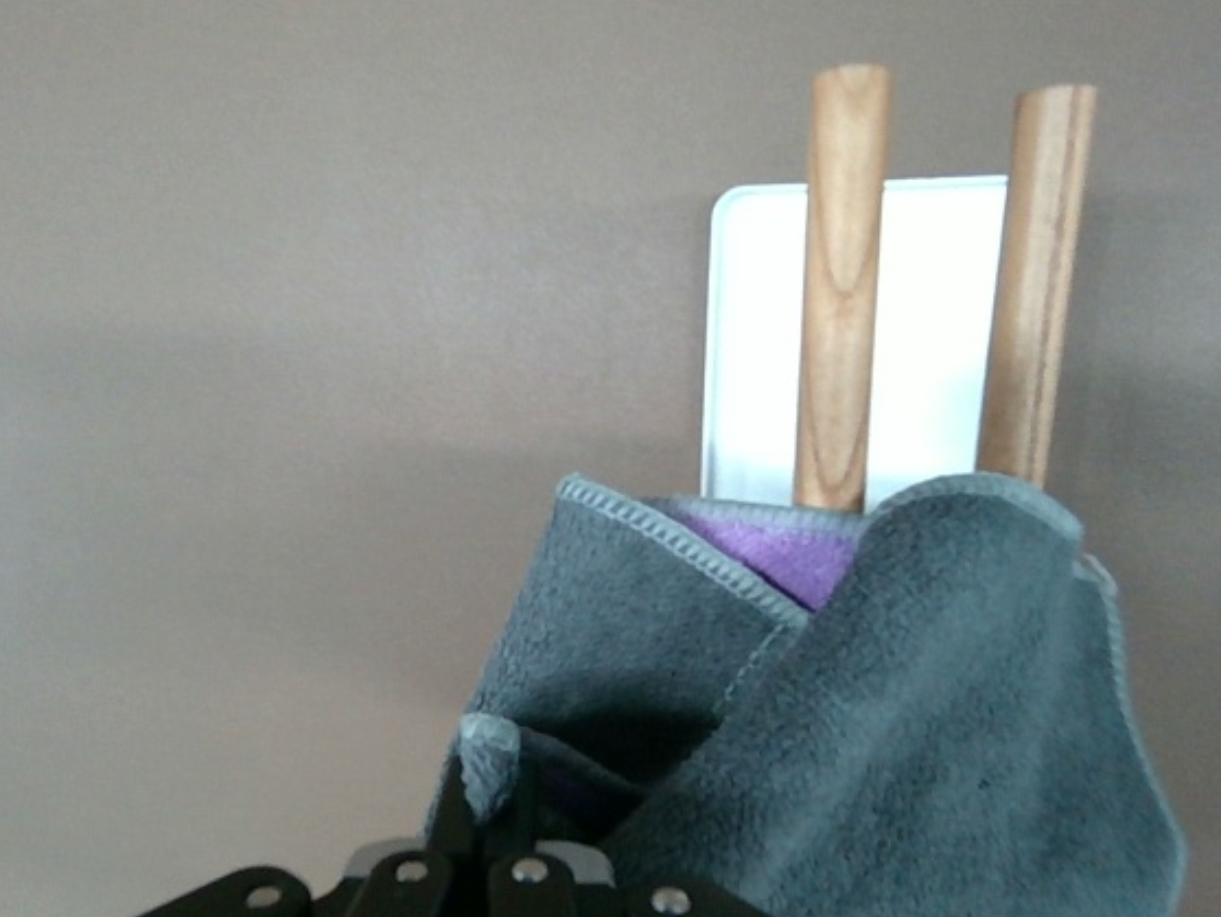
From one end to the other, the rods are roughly 3 inches.
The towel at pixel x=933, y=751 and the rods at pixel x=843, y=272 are 4 inches apart.
